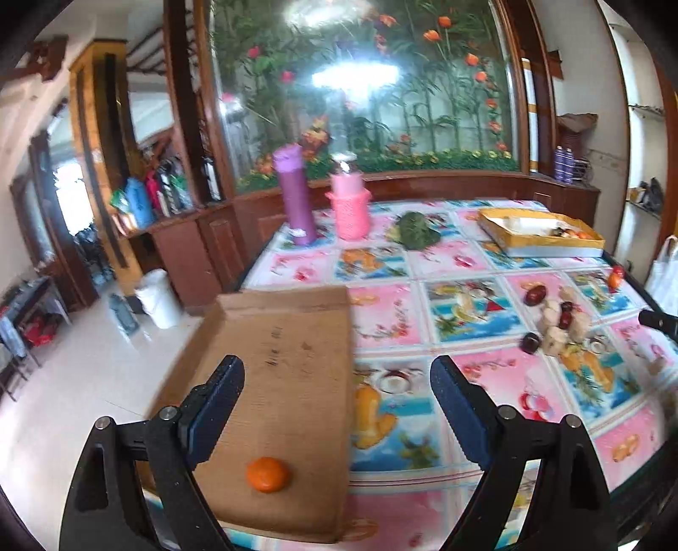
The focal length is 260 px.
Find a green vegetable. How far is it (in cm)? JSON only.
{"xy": [418, 229], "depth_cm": 49.6}
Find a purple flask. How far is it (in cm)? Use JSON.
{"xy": [293, 195], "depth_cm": 53.0}
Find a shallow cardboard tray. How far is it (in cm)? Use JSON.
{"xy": [297, 339], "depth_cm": 32.7}
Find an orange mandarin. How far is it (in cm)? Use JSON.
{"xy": [268, 474], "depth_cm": 16.0}
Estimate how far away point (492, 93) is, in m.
1.011
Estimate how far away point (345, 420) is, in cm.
20.3
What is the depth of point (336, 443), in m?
0.202
